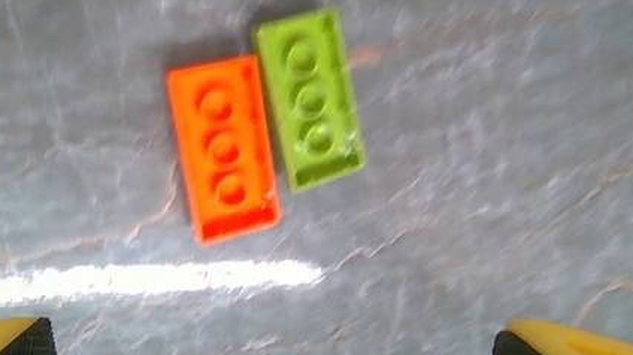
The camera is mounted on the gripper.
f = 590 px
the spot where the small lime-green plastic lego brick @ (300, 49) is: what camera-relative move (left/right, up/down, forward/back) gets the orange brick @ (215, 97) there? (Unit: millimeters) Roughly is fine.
right 31 mm, up 18 mm, forward 10 mm
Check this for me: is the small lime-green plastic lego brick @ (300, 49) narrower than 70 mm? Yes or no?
yes
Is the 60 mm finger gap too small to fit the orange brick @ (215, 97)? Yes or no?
no
